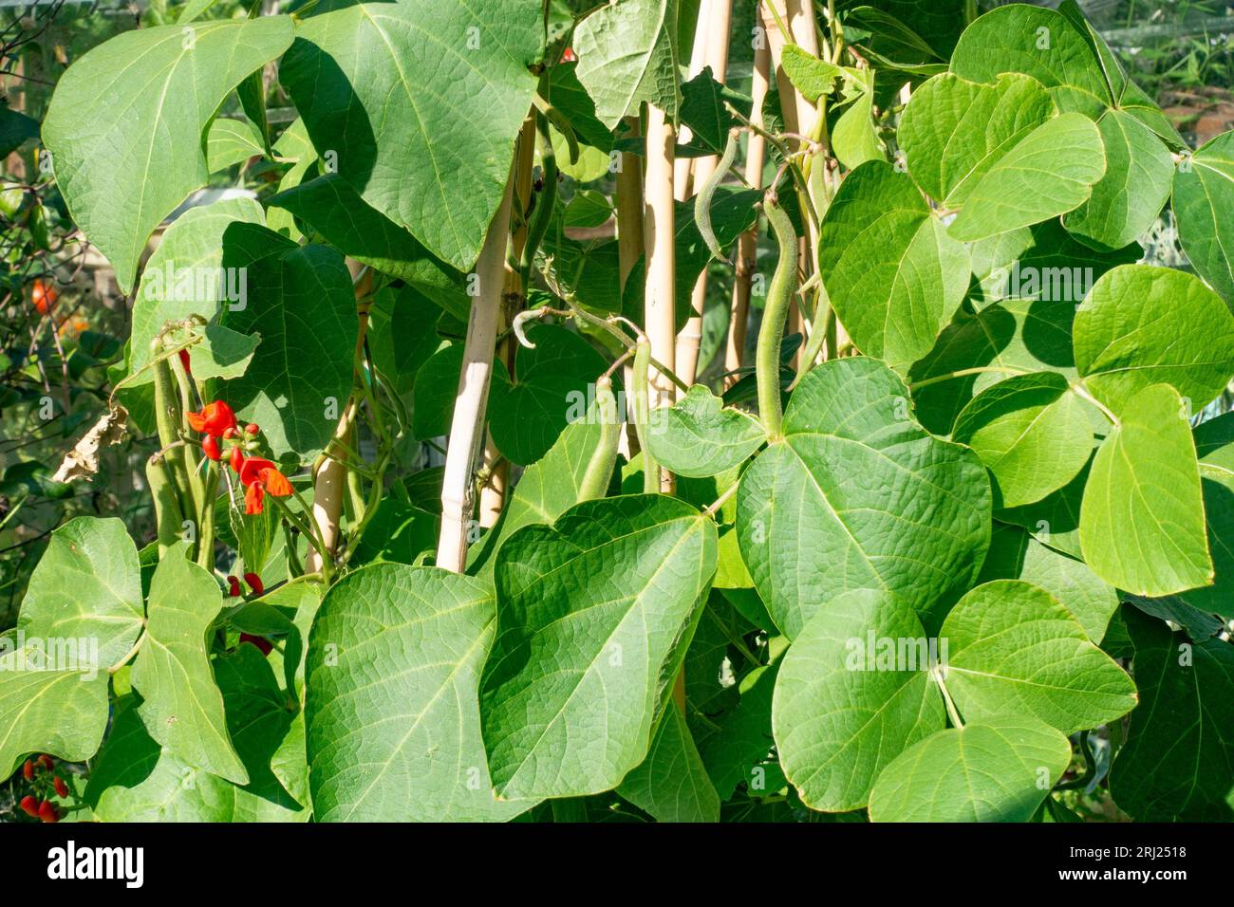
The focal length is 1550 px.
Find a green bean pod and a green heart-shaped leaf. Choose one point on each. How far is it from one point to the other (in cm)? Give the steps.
Green bean pod: pixel (776, 319), depth ≈ 72.4 cm
Green heart-shaped leaf: pixel (591, 640), depth ≈ 69.5 cm
Difference across the image ≈ 17.0 cm
Depth difference = 72.4 - 69.5 = 2.9 cm
Total distance = sqrt(difference across the image^2 + depth difference^2) = sqrt(17.0^2 + 2.9^2) = 17.2 cm
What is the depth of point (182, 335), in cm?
77.6
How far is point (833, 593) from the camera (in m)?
0.680
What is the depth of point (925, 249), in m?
0.711
